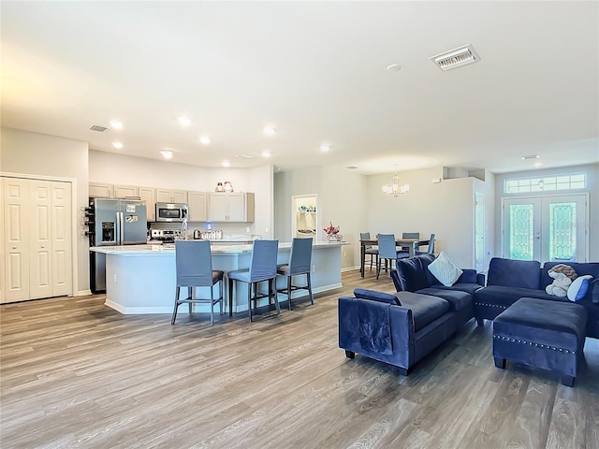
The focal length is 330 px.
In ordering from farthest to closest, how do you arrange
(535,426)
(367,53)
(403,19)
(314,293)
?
(314,293) → (367,53) → (403,19) → (535,426)

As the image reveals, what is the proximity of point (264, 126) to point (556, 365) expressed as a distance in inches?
169

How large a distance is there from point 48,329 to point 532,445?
15.4ft

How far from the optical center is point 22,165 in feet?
16.8

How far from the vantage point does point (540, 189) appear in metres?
8.80

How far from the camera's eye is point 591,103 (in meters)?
3.99

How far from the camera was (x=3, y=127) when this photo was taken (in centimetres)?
495

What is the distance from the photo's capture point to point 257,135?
17.6ft

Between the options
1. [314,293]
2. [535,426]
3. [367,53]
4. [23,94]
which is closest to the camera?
[535,426]

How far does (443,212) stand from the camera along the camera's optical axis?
8375 mm

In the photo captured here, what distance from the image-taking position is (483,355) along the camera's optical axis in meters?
3.06

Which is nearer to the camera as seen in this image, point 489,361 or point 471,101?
point 489,361

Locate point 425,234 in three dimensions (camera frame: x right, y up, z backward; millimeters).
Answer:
(3344, -261, -8711)

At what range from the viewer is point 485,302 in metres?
3.78

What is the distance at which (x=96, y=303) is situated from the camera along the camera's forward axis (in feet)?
16.8

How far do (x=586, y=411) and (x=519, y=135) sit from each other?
457 cm

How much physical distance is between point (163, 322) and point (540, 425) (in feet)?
12.5

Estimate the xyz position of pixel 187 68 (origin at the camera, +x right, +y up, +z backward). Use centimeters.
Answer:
(-106, 147, -310)

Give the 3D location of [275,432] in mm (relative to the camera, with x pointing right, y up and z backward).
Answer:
(-143, -1248, -1966)

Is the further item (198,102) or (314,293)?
(314,293)

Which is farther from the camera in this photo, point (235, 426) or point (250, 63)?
point (250, 63)

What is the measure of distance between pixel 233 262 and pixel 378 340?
2.55m

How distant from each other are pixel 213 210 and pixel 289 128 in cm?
389
